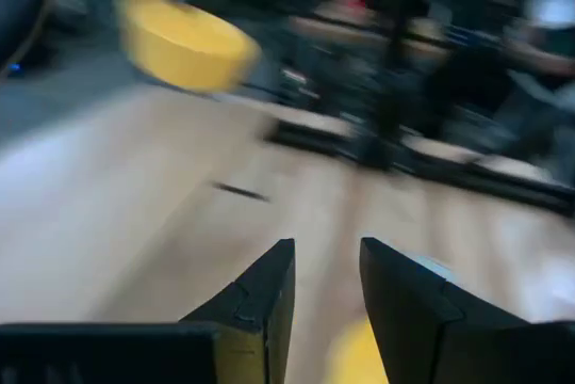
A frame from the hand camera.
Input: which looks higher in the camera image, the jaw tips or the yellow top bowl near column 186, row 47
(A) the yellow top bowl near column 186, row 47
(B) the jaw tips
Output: A
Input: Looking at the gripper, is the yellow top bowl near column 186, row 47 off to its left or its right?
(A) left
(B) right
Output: A
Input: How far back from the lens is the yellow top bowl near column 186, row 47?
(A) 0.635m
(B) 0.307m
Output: B
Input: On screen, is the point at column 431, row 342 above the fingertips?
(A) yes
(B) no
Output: B
